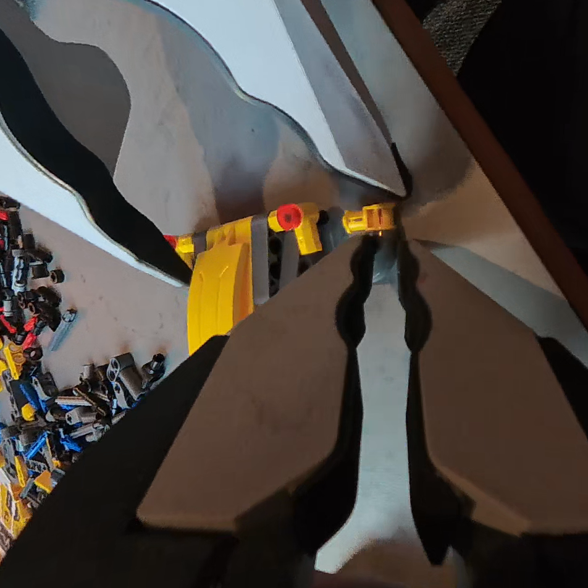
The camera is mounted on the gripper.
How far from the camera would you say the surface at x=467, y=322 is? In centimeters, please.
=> 9.4 centimeters
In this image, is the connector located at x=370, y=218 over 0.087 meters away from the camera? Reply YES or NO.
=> YES
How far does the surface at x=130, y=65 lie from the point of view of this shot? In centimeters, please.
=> 22.5 centimeters
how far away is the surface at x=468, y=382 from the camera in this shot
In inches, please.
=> 3.2 inches
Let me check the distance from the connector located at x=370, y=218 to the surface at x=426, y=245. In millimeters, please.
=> 19 millimeters
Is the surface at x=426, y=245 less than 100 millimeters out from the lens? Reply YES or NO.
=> NO
